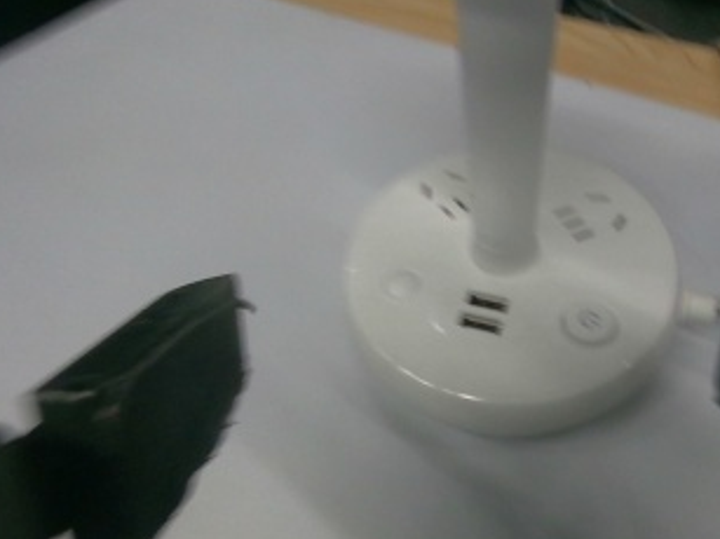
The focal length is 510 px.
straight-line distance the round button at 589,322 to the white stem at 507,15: 9.3 cm
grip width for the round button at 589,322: 1.6 cm
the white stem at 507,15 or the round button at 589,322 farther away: the round button
